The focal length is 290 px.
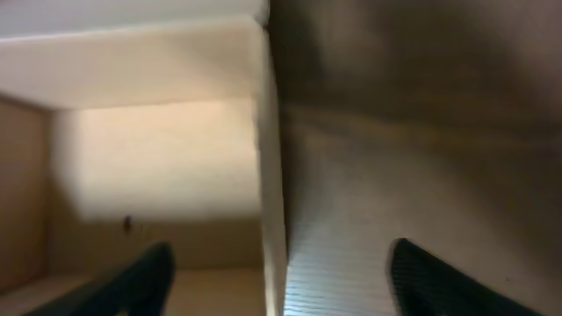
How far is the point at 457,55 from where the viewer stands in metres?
0.217

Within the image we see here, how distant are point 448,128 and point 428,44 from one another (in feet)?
0.220

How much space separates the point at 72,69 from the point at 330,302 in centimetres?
22.7

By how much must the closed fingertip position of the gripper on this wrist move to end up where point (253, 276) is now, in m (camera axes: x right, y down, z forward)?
(-0.017, 0.047, 0.101)

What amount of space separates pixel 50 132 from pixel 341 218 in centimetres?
24.1

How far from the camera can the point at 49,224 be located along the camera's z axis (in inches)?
8.79

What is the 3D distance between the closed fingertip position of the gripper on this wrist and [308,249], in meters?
0.124

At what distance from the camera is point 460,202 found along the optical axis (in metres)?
0.208

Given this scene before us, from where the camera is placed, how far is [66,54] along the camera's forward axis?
0.147 meters

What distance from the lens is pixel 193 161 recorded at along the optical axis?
221mm

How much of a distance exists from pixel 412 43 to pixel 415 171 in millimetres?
99

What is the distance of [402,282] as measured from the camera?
0.271ft

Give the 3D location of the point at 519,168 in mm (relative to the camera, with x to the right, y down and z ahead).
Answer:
(178, 9, 208)

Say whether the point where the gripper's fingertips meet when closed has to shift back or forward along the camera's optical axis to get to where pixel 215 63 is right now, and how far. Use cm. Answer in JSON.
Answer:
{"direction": "forward", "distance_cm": 6.8}

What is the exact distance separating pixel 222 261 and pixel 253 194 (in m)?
0.055

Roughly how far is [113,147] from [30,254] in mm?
97

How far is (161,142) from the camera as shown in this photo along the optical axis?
223 mm

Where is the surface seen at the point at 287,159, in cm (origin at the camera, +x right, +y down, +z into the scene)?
(0.7, 0.2, 21.7)

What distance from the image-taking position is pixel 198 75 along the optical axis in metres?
0.179

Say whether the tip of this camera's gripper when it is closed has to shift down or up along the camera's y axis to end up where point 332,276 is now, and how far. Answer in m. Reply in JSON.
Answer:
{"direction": "down", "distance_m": 0.054}

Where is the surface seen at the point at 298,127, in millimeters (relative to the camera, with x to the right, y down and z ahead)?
(15, -22, 219)

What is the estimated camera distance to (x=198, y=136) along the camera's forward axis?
222 millimetres
